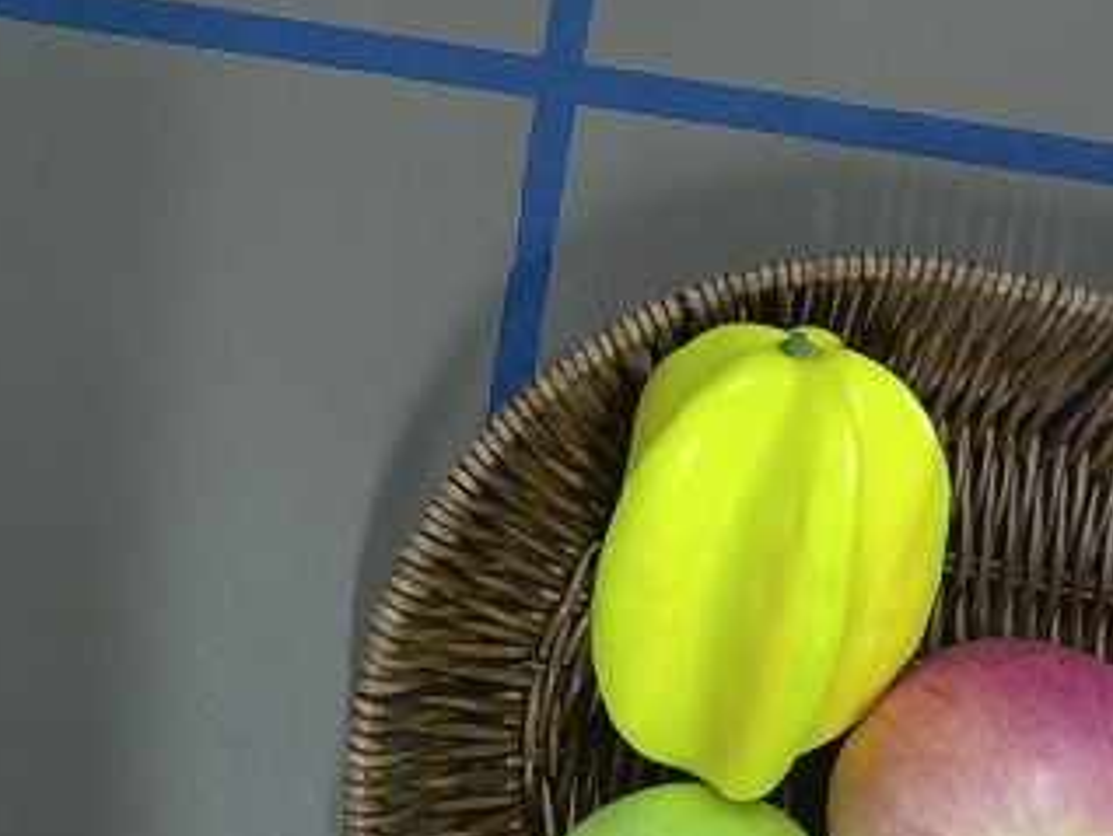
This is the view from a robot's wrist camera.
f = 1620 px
Question: Next: overall length of the yellow star fruit located at [771, 540]. (in millimetres) A rough figure will do. Tell me briefly. (Use "null" if it's out of view.)
Answer: 100 millimetres end to end.

